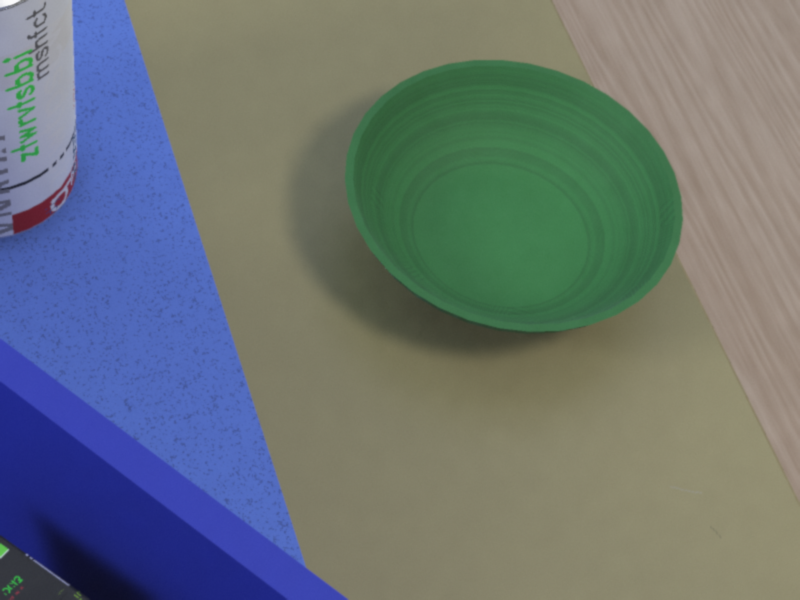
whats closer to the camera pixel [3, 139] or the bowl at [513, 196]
Going with pixel [3, 139].
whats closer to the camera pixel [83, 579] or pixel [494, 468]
Going with pixel [83, 579].
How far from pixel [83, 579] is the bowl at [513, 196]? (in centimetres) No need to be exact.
I'd say 23cm.
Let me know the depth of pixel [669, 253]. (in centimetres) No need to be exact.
Close to 59cm.
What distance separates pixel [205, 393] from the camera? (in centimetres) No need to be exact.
57cm from the camera.
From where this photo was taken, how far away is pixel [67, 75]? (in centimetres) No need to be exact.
Roughly 55cm from the viewpoint.
